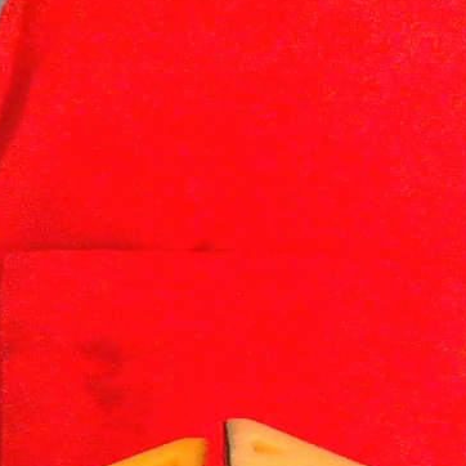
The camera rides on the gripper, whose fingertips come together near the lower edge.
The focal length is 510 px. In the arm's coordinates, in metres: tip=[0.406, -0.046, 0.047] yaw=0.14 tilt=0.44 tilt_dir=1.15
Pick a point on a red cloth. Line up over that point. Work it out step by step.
Red cloth: at (336, 167)
Spot straight below the gripper: (185, 391)
Error right in the image ≈ 0.039 m
Error up in the image ≈ 0.054 m
Image right, in the arm's axes = (cos(yaw), sin(yaw)) = (cos(0.14), sin(0.14)) = (0.990, 0.140)
Image up, in the arm's axes = (-sin(yaw), cos(yaw)) = (-0.140, 0.990)
Move = error right × image right + error up × image up = 0.039 × (0.990, 0.140) + 0.054 × (-0.140, 0.990) = (0.031, 0.059) m
New position = tip + move = (0.406, -0.046) + (0.031, 0.059) = (0.437, 0.013) m
Length of the move = √(0.031² + 0.059²) = 0.067 m
Lined up already (within 0.02 m)? 0.067 ≥ 0.02, so no
